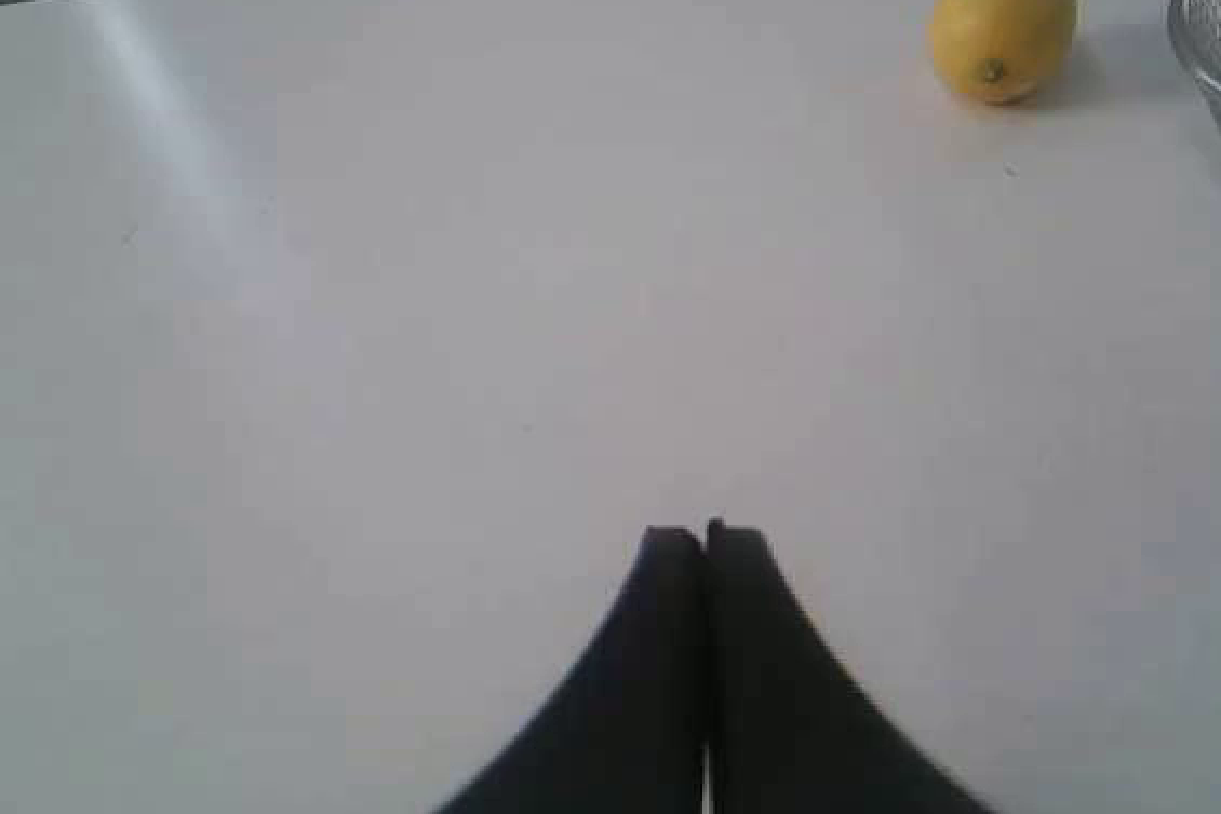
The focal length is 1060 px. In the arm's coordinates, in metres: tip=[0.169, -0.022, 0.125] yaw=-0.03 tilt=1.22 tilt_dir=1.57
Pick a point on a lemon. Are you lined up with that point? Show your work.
Lemon: pixel (1001, 29)
Going straight down, the gripper lands: below the image
Error right in the image ≈ 0.109 m
Error up in the image ≈ 0.306 m
Image right, in the arm's axes = (cos(yaw), sin(yaw)) = (cos(-0.03), sin(-0.03)) = (1.000, -0.030)
Image up, in the arm's axes = (-sin(yaw), cos(yaw)) = (0.030, 1.000)
Move = error right × image right + error up × image up = 0.109 × (1.000, -0.030) + 0.306 × (0.030, 1.000) = (0.118, 0.303) m
New position = tip + move = (0.169, -0.022) + (0.118, 0.303) = (0.287, 0.281) m
Distance to move = √(0.118² + 0.303²) = 0.325 m
Lined up (within 0.02 m)? 0.325 ≥ 0.02, so no
